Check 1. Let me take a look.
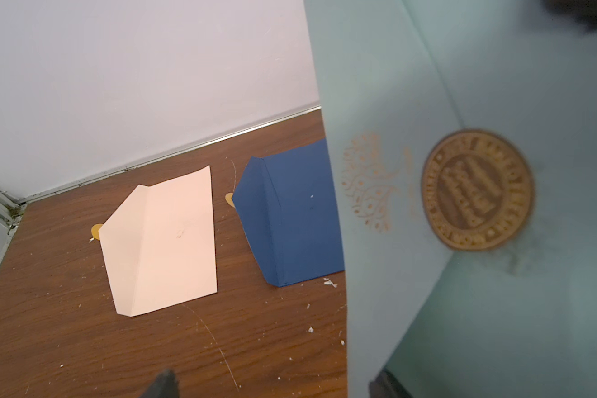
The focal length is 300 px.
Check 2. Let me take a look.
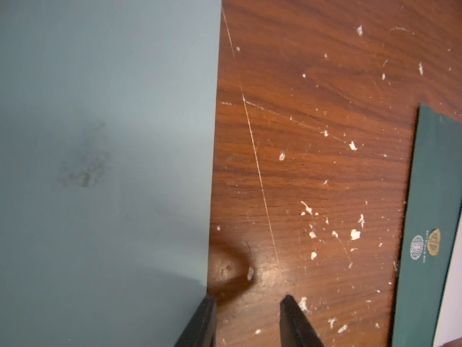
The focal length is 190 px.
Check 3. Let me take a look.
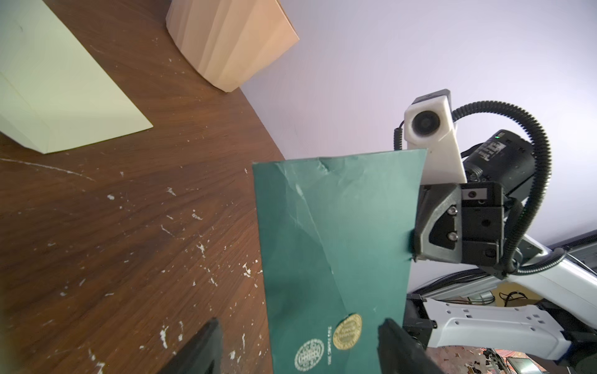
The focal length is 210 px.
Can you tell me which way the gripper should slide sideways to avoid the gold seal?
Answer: left
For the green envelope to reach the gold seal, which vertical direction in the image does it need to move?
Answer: down
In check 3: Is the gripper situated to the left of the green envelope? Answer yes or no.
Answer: Yes.
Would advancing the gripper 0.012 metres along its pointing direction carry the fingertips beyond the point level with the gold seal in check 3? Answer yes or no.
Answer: No.
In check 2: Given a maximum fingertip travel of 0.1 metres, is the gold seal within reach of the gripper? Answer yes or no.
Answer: No.
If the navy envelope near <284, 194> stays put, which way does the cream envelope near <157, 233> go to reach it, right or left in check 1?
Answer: right
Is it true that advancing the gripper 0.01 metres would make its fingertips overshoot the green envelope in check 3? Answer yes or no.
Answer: No.
